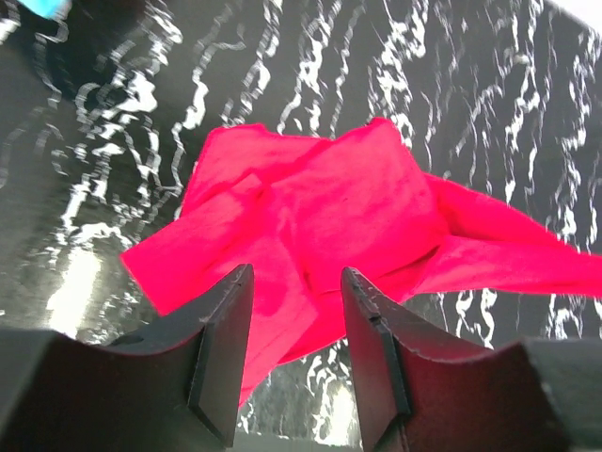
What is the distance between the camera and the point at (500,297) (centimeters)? 48.5 centimeters
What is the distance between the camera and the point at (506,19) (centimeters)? 55.2 centimeters
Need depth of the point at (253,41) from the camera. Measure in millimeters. 405 millimeters
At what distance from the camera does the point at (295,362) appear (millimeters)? 380 millimeters
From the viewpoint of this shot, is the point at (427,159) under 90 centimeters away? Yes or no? yes
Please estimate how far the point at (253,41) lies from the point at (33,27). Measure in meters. 0.206 meters
